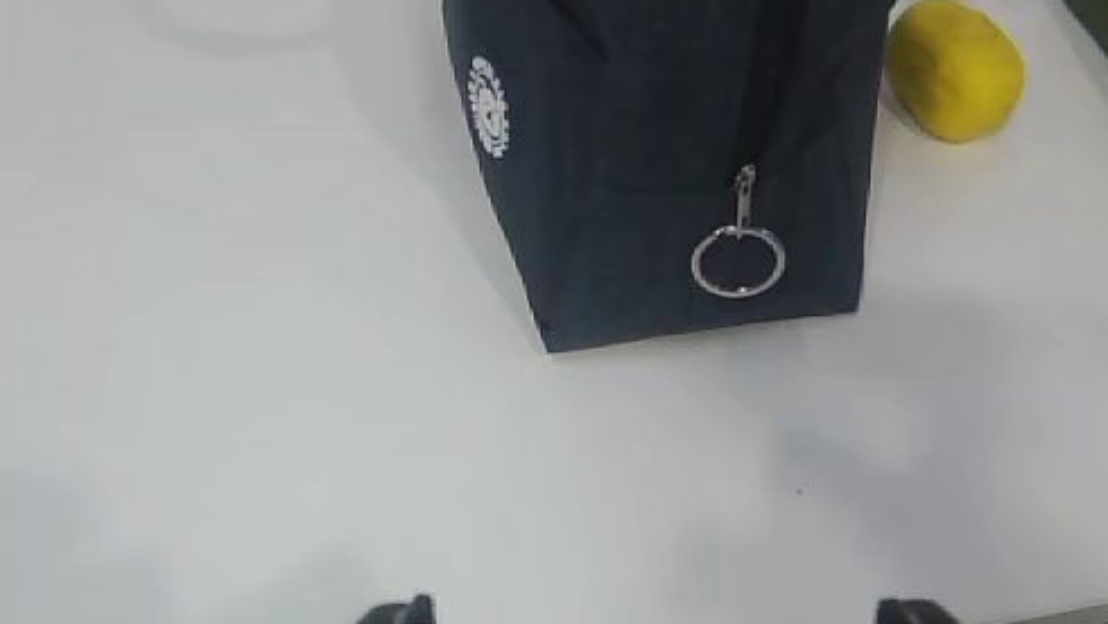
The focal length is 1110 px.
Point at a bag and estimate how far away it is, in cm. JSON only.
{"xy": [665, 46], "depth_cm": 28.7}
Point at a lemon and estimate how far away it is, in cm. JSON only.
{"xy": [953, 64], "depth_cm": 43.2}
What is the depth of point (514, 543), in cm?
33.2
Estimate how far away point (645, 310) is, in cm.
35.4
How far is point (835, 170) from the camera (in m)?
0.340
